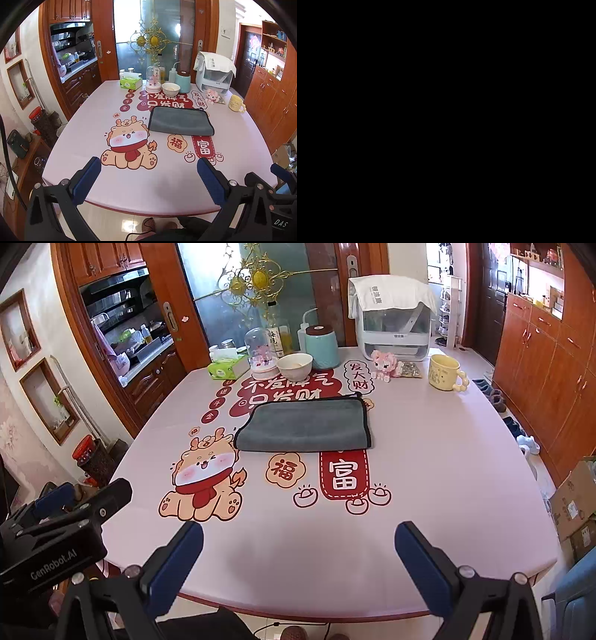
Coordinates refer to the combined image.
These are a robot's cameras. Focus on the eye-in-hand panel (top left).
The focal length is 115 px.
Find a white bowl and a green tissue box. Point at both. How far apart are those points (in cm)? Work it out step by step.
White bowl: pixel (171, 89), depth: about 67.2 cm
Green tissue box: pixel (131, 82), depth: about 72.1 cm
Difference in the image plane: about 26.2 cm
Depth difference = 72.1 - 67.2 = 4.9 cm
Distance = sqrt(difference in the image plane^2 + depth difference^2) = sqrt(26.2^2 + 4.9^2) = 26.7 cm
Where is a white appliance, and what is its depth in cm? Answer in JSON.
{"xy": [215, 74], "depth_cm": 62.9}
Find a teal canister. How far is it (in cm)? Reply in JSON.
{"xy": [183, 81], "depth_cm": 66.4}
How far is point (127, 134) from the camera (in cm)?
47.4
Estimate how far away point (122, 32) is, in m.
0.642
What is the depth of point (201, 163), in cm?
9.9
